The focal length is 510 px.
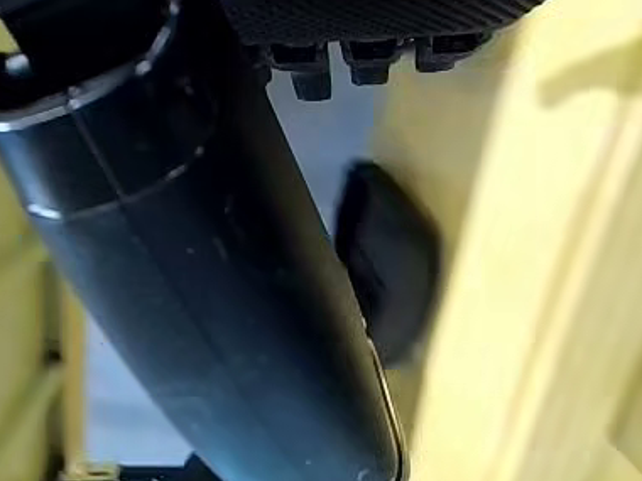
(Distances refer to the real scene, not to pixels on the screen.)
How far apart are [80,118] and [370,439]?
0.06m

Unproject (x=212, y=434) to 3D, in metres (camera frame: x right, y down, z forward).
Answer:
(-0.016, 0.028, 0.076)

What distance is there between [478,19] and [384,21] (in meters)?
0.01

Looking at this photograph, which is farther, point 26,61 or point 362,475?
point 362,475

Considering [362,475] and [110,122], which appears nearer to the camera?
[110,122]

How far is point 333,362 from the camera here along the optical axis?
0.07m

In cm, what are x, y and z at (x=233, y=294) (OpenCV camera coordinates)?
(-1.0, 0.6, 6.1)

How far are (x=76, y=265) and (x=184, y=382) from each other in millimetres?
21

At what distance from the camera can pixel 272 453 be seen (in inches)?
3.05

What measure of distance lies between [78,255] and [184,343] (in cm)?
1.7

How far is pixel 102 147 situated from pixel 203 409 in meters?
0.04

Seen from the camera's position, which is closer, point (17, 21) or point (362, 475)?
point (17, 21)

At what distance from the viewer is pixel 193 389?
0.07 m

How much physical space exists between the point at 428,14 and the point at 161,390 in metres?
0.07

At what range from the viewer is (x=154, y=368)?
6.9 cm

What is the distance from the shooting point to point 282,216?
6.2cm

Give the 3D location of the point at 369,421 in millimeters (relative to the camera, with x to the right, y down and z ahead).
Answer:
(7, 28, 80)

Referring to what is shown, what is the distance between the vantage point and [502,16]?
0.231 feet

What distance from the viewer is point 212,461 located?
0.267 feet

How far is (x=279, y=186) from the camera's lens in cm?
6.2

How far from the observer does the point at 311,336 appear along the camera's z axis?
67 millimetres
